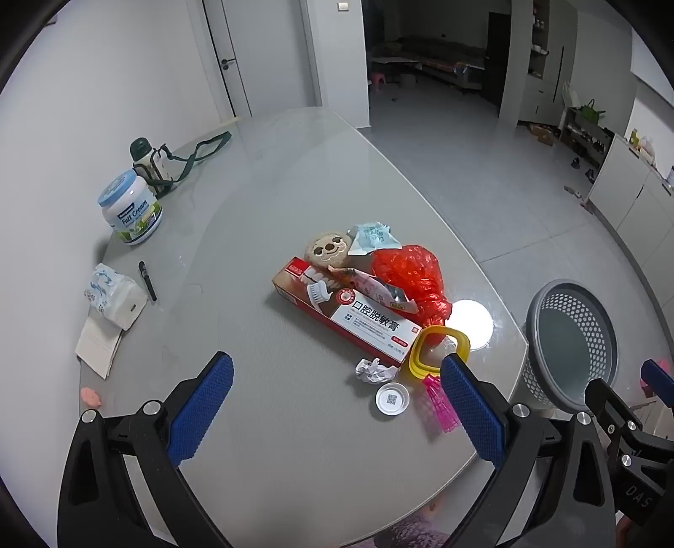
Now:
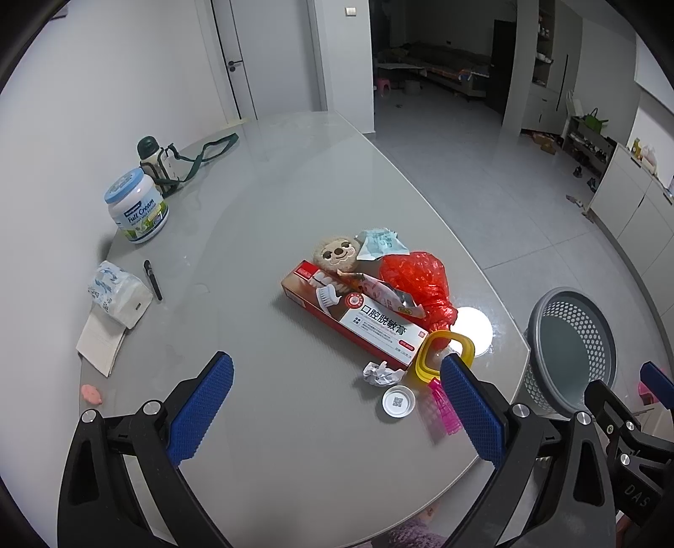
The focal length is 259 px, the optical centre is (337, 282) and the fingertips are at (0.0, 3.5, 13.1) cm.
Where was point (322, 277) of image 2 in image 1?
[313, 273]
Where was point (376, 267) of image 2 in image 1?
[368, 261]
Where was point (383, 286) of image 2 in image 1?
[374, 281]
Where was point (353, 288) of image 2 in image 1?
[344, 283]
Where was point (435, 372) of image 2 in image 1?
[430, 368]
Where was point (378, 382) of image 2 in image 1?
[371, 379]
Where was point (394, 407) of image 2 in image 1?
[388, 405]
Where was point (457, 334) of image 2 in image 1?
[451, 329]
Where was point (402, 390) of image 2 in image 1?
[396, 387]
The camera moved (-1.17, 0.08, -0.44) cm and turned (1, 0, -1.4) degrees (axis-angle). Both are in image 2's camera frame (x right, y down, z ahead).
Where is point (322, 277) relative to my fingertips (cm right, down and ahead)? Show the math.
In image 1: (313, 273)
Lens distortion: small
Corrected for the turn = (313, 273) rotated by (-1, 0, 1.4) degrees = (313, 277)
Shift in x = 313 − 322 = -9 px, too small to triangulate
Estimated depth ≈ 36.3 cm
Right of the camera = (x − centre x) × depth ÷ focal length = (322 − 337) × 36.3 ÷ 259 = -2.1 cm
Down from the camera = (y − centre y) × depth ÷ focal length = (277 − 282) × 36.3 ÷ 259 = -0.7 cm
From the fingertips = (right, down, depth) − fingertips = (-2.1, -0.7, 36.3) − (0.0, 3.5, 13.1) = (-2.1, -4.2, 23.2) cm
Would closing now pinch that exact spot? no
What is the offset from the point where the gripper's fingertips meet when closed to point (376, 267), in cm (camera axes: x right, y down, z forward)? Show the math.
In image 1: (368, 261)
Lens distortion: small
Corrected for the turn = (368, 261) rotated by (-1, 0, 1.4) degrees = (368, 266)
Shift in x = 368 − 376 = -8 px, too small to triangulate
Estimated depth ≈ 36.2 cm
Right of the camera = (x − centre x) × depth ÷ focal length = (376 − 337) × 36.2 ÷ 259 = 5.5 cm
Down from the camera = (y − centre y) × depth ÷ focal length = (267 − 282) × 36.2 ÷ 259 = -2.1 cm
From the fingertips = (right, down, depth) − fingertips = (5.5, -2.1, 36.2) − (0.0, 3.5, 13.1) = (5.5, -5.6, 23.1) cm
Would closing now pinch that exact spot? no
